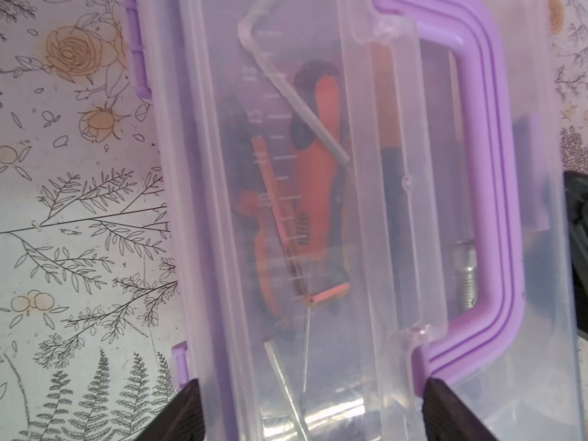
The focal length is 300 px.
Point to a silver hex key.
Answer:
(246, 39)

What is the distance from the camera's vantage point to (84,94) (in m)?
0.18

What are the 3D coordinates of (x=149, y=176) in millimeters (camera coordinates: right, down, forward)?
(-88, -25, 192)

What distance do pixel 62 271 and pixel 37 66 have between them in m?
0.11

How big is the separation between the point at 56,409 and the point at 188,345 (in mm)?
154

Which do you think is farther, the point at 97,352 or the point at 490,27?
the point at 97,352

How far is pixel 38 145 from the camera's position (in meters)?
0.18

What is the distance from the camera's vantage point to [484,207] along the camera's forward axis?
0.10 metres

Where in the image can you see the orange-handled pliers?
(326, 99)

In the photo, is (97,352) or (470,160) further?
(97,352)

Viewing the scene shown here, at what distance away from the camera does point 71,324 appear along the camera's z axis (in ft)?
0.59

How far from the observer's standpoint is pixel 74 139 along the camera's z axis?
18.3 centimetres

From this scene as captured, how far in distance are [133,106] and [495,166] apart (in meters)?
0.20

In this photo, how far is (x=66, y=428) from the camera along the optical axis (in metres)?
0.18

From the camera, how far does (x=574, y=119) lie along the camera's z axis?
11.09 inches

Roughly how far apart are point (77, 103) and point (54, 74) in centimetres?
1.8

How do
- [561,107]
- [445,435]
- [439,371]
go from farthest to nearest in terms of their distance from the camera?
1. [561,107]
2. [439,371]
3. [445,435]

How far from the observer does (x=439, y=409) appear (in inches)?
3.02

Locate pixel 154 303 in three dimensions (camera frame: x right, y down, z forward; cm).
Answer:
(-8.6, 4.9, 19.1)
